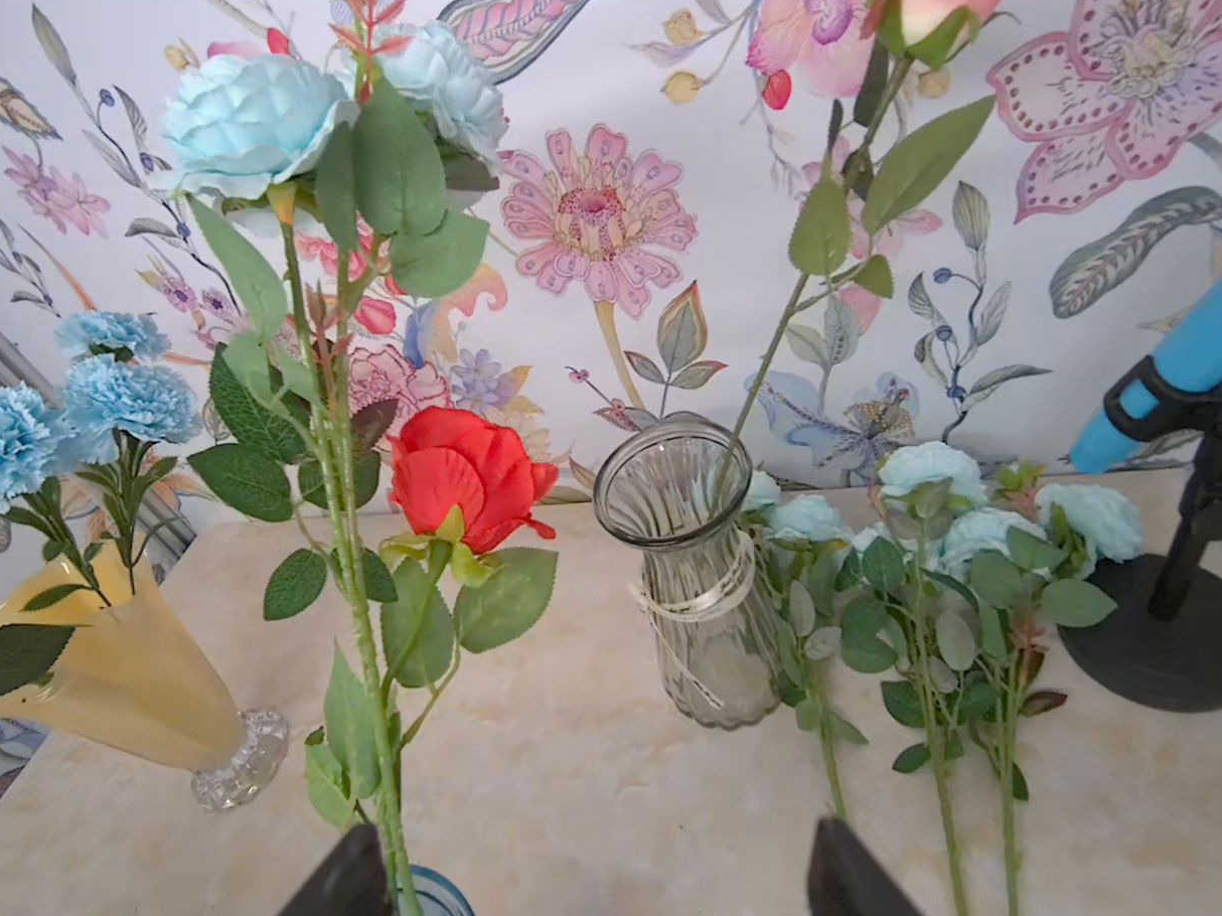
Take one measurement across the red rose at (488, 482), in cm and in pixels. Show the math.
Physical size ≈ 6.9 cm
Edges: (394, 476), (551, 487)
Apparent size = √((551 − 394)² + (487 − 476)²) = 157 px
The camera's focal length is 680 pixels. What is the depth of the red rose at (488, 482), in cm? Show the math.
Distance from the camera = focal length × physical size / apparent size = 680 × 6.9 / 157 = 29.9 cm
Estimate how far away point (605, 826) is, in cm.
50.0
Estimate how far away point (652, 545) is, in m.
0.381
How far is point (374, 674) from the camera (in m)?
0.268
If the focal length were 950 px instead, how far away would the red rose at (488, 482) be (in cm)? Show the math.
Distance from the camera = focal length × physical size / apparent size = 950 × 6.9 / 157 = 41.8 cm
